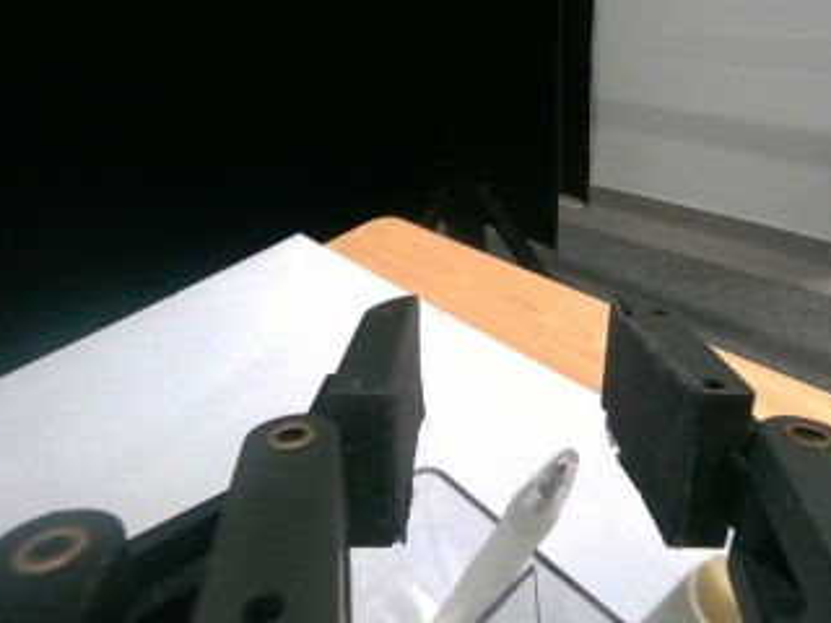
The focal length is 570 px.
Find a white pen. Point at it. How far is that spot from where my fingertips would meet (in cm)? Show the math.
Where the fingertips would meet: pixel (508, 343), depth ≈ 11.2 cm
White pen: pixel (531, 512), depth ≈ 12.9 cm
Forward = object depth - fingertip depth = 12.9 - 11.2 = 1.7 cm
Right of the fingertips ≈ 0.7 cm
Down from the fingertips ≈ 4.0 cm
Straight-line distance = sqrt(forward^2 + right^2 + down^2) = sqrt(1.7^2 + 0.7^2 + 4.0^2) = 4.4 cm
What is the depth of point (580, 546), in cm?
25.0
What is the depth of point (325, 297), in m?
0.438
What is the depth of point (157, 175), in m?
0.822
